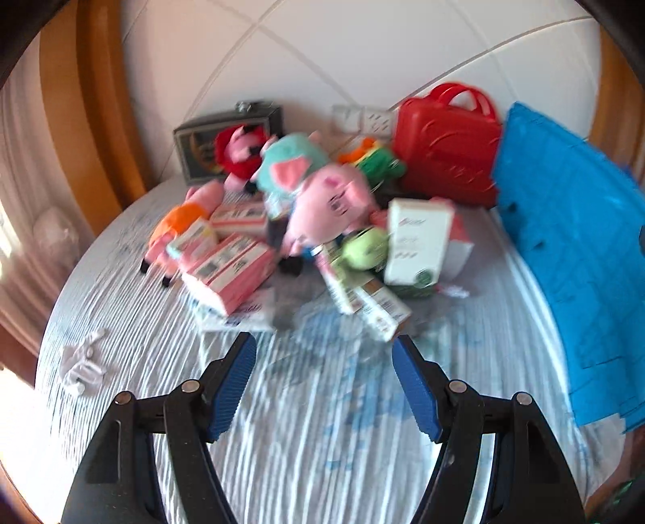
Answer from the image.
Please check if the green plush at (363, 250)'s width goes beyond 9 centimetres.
No

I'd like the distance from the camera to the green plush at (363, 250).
25.9 centimetres

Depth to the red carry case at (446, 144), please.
41.1 centimetres

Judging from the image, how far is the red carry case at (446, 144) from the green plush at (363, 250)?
35.1 centimetres

